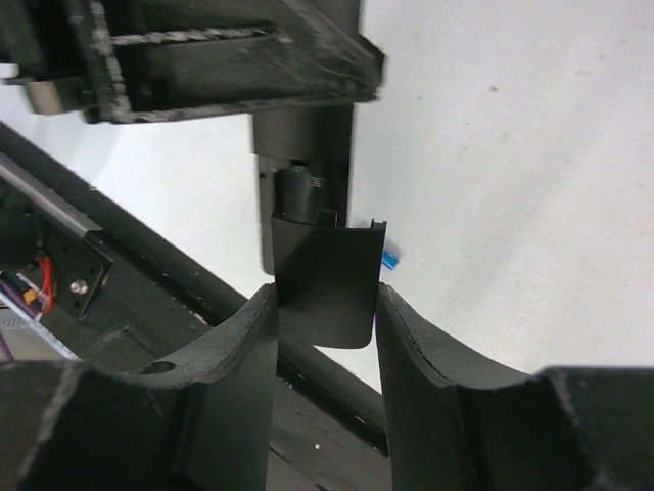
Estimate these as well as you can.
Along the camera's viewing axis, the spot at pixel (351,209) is 32.7 cm out.
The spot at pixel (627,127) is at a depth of 27.3 cm.
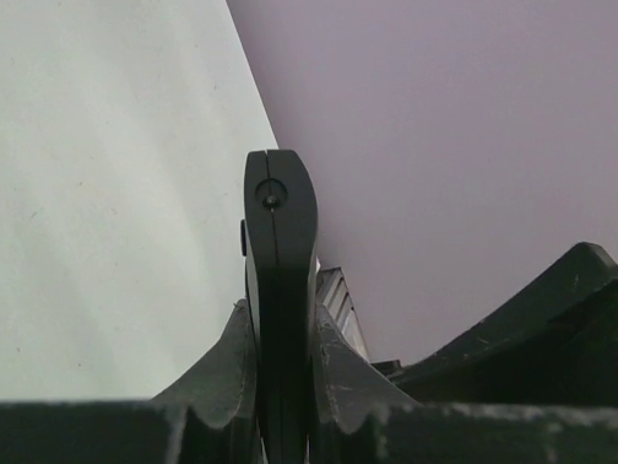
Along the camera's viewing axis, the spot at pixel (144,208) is 38.7 cm out.
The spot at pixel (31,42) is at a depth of 31.8 cm.
